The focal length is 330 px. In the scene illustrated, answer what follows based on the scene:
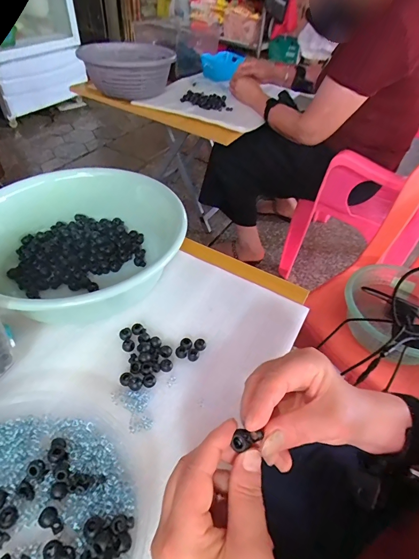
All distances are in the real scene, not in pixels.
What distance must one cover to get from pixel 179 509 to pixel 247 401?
0.083 metres

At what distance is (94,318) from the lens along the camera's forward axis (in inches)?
18.10

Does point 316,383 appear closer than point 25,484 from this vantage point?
Yes

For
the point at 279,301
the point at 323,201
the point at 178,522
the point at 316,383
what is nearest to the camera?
the point at 178,522

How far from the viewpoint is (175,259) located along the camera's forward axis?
54.5cm

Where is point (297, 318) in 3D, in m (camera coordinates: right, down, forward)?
(0.127, 0.056, 0.481)

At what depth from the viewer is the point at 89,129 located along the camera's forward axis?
2.296 meters

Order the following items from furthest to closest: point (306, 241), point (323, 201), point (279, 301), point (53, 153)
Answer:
point (53, 153)
point (306, 241)
point (323, 201)
point (279, 301)

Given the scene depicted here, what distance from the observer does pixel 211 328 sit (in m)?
0.462

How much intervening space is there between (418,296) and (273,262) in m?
0.665

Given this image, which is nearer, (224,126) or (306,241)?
(224,126)

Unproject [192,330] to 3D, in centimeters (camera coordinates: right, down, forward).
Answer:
(-2.3, 7.0, 45.9)

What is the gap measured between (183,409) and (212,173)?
37.67 inches

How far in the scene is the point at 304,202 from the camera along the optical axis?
115.5cm

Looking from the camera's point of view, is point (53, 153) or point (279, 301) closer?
point (279, 301)

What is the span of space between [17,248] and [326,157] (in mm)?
833

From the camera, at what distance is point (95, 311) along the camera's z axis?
467 millimetres

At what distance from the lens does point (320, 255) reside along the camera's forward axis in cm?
144.4

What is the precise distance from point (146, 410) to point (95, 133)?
230.6 centimetres

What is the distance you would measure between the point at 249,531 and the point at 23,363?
328 millimetres

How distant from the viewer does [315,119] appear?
1011 millimetres

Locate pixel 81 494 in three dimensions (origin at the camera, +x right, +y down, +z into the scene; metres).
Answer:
(-0.117, 0.197, 0.306)

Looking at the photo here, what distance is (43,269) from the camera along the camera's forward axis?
50.9cm
